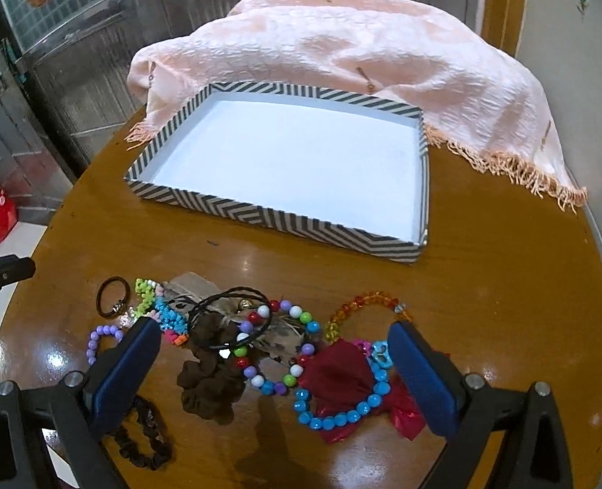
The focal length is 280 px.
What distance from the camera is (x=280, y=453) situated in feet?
0.535

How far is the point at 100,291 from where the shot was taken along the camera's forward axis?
9.29 inches

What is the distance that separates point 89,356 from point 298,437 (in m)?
0.203

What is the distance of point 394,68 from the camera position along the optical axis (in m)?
0.334

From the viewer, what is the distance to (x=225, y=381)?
0.583ft

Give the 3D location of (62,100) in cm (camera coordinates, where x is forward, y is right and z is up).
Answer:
(73.0, -99.2, 62.1)

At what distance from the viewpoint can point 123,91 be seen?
2.390 ft

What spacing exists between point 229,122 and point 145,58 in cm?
21.3

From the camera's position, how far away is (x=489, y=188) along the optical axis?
0.978ft

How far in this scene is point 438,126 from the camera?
35.4 centimetres

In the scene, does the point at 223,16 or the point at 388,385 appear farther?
the point at 223,16

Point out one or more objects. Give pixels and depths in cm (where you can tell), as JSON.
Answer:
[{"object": "red bow", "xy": [343, 378], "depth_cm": 16.9}, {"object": "round wooden table", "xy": [511, 294]}, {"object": "brown scrunchie", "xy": [211, 385], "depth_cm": 16.9}, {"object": "pink fringed shawl", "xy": [352, 48], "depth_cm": 35.8}, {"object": "purple bead bracelet", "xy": [102, 339]}]

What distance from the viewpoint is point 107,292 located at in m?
0.236

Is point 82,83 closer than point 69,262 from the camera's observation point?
No

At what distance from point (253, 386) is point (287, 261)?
0.370ft

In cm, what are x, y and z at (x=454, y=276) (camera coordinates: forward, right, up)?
(23.6, 14.8, -3.1)

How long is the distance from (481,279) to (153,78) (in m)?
0.523

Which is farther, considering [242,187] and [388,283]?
[242,187]
